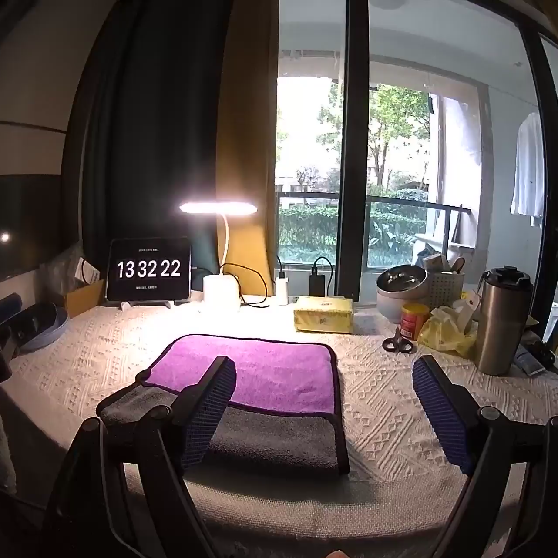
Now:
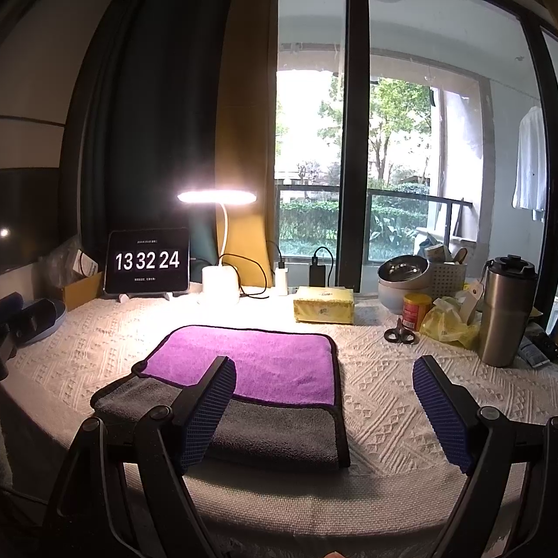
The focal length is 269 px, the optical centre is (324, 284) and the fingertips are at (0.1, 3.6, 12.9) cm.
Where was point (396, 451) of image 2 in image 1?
[394, 458]
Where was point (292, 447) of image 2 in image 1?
[294, 455]
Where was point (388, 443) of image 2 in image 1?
[386, 450]
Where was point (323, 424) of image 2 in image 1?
[323, 433]
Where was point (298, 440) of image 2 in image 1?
[299, 448]
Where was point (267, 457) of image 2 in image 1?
[270, 464]
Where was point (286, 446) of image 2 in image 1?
[288, 453]
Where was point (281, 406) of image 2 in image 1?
[283, 415]
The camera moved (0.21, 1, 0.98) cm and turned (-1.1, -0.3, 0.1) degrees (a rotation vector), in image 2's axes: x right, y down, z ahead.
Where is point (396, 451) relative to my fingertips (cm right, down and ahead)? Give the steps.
Match in image 1: (394, 458)
Lens distortion: too large to triangulate
Depth by eye ≈ 22.6 cm
Right of the camera ≈ 7.3 cm
Down from the camera ≈ 16.8 cm
From the fingertips = (right, down, depth) - fingertips = (7.3, 16.8, 22.6) - (0.1, 3.6, 12.9) = (7.2, 13.2, 9.7) cm
Would the fingertips close on that exact spot? no
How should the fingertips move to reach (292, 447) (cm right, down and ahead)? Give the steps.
Match in image 1: (294, 455)
Lens distortion: too large to triangulate
Depth by eye ≈ 20.7 cm
Right of the camera ≈ -2.8 cm
Down from the camera ≈ 14.5 cm
From the fingertips = (right, down, depth) - fingertips = (-2.8, 14.5, 20.7) - (0.1, 3.6, 12.9) = (-2.9, 10.9, 7.8) cm
Would the fingertips close on that exact spot? no
